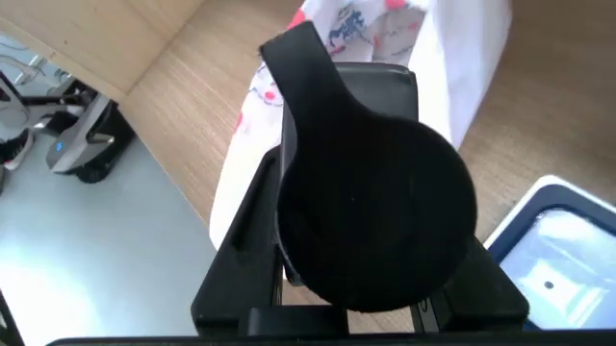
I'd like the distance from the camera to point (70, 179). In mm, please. 1737
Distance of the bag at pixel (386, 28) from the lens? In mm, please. 357
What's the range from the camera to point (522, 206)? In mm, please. 195
